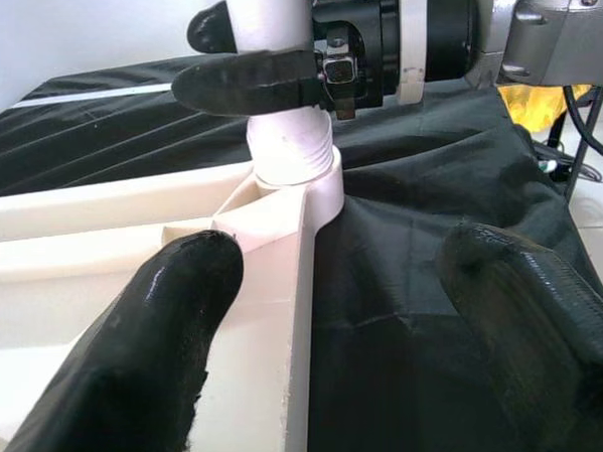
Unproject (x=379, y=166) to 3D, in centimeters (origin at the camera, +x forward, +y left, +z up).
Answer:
(34.2, -6.5, 5.0)

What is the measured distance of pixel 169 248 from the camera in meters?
0.083

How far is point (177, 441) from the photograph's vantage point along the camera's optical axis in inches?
2.64

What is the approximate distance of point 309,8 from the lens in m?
0.189

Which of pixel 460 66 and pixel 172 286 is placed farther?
pixel 460 66

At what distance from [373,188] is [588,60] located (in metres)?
0.169

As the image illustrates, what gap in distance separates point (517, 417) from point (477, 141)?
0.306m

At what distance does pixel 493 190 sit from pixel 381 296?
0.399 feet

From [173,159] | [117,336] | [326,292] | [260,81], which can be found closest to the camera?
[117,336]

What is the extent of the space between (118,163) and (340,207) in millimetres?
286

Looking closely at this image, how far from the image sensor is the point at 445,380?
7.85 inches

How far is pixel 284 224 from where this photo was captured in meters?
0.270

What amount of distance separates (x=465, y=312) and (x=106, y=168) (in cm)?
45.1

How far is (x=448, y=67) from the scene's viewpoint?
19.2 centimetres

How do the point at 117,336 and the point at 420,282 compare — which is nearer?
the point at 117,336

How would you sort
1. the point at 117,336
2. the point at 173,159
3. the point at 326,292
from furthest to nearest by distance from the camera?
1. the point at 173,159
2. the point at 326,292
3. the point at 117,336

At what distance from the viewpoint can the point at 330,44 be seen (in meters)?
0.187

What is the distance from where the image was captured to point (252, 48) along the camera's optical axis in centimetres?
19.9

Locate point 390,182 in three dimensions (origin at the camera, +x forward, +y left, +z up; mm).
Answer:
(324, -70, 34)

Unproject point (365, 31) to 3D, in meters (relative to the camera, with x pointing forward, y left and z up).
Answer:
(0.185, -0.029, 0.088)

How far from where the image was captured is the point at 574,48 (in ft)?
0.561

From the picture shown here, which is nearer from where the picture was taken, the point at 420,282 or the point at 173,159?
the point at 420,282

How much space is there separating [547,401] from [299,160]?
0.698 ft
